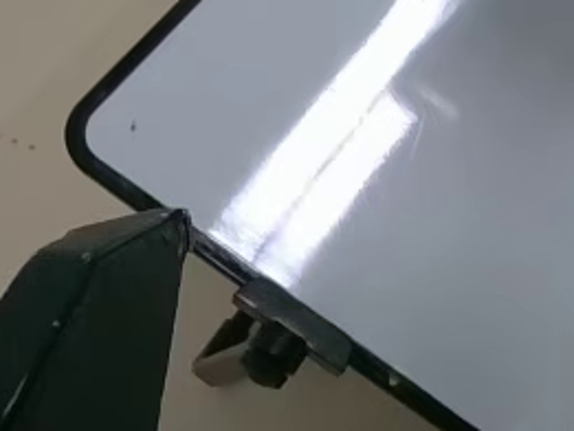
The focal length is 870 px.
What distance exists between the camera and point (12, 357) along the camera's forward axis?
69mm

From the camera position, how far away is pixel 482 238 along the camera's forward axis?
0.779 ft

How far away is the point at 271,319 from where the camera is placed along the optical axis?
0.223 meters

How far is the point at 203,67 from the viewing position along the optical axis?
243mm

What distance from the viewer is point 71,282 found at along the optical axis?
77 millimetres

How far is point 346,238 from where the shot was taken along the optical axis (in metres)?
0.234

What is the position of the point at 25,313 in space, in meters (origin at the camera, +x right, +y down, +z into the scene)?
(-0.021, 0.008, 0.074)

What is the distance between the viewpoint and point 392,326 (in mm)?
227

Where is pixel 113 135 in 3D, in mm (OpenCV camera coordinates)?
(-45, -21, 235)

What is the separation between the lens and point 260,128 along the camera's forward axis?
0.788ft

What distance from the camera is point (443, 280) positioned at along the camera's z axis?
232 millimetres

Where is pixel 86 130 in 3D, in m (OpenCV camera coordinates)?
(-0.052, -0.023, 0.235)
